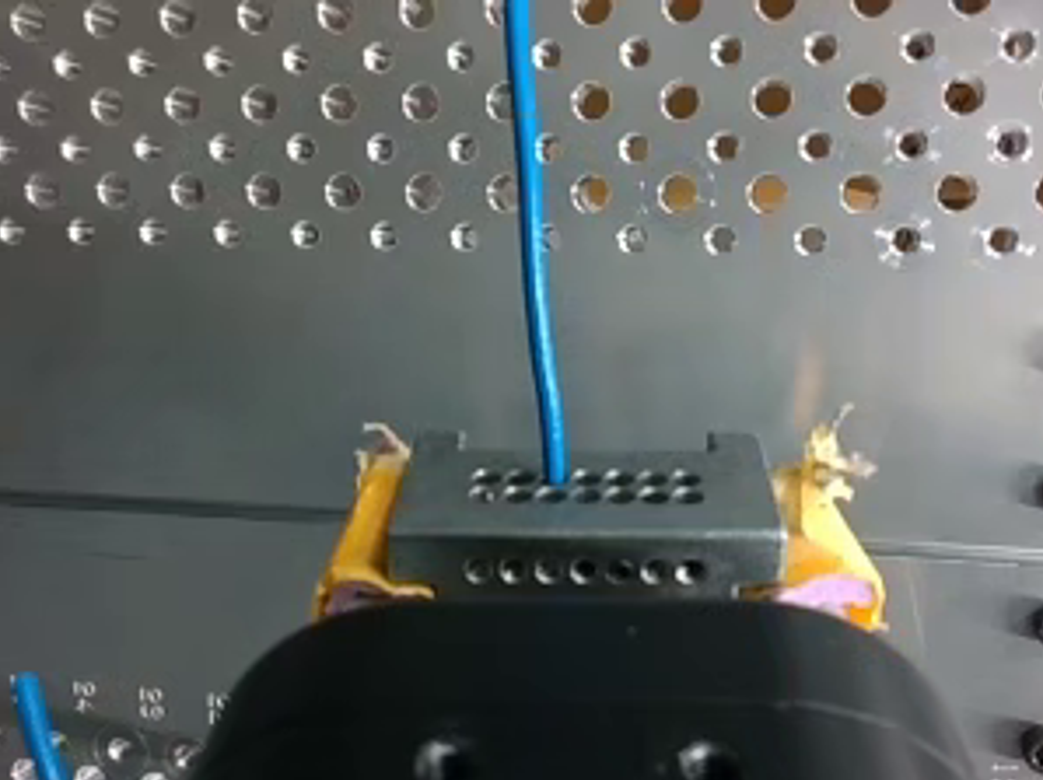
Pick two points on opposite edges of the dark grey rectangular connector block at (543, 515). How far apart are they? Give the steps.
True span ≈ 4.1 cm
Opposite edges: (397, 515), (778, 515)
Span in pixels = 778 - 397 = 381 px
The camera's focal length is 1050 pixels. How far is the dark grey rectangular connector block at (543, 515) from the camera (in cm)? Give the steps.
Depth = focal length × true span / span in pixels = 1050 × 4.1 / 381 = 11.3 cm
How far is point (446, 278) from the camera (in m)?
0.253
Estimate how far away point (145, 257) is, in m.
0.266
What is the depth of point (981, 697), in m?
0.246
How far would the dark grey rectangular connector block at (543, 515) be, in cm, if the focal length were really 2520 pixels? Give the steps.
Depth = focal length × true span / span in pixels = 2520 × 4.1 / 381 = 27.1 cm
